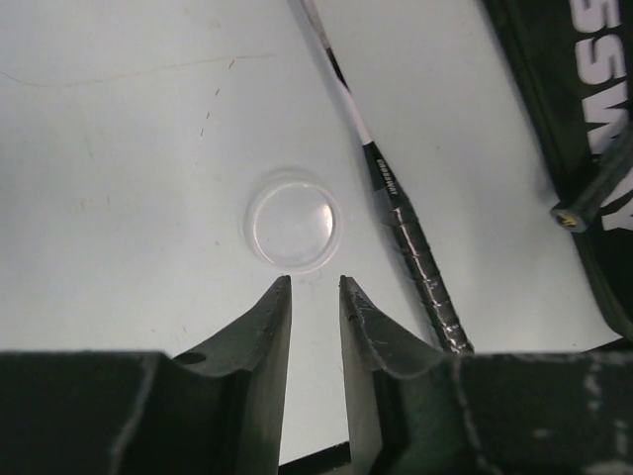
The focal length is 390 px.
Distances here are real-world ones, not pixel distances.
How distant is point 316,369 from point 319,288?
6.8cm

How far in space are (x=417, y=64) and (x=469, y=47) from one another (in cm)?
4.6

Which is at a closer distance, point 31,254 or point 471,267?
point 31,254

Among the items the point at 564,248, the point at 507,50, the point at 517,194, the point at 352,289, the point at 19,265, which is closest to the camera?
the point at 352,289

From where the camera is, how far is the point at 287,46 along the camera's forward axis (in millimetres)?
246

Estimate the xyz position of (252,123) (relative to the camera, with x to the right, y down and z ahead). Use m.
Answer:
(-0.043, -0.076, 0.250)

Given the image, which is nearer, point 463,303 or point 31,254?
point 31,254

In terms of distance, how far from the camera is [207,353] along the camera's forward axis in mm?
79

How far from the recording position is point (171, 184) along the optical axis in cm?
24.2

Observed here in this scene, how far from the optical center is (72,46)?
21.0 centimetres

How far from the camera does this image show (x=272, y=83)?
0.248 metres

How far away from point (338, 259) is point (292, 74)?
133mm

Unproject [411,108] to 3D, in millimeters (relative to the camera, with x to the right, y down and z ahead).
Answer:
(68, -97, 283)

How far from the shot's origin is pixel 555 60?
304 millimetres

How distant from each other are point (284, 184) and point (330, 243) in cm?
5.6

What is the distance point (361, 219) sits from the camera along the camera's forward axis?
0.289 meters

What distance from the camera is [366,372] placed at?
0.075 metres
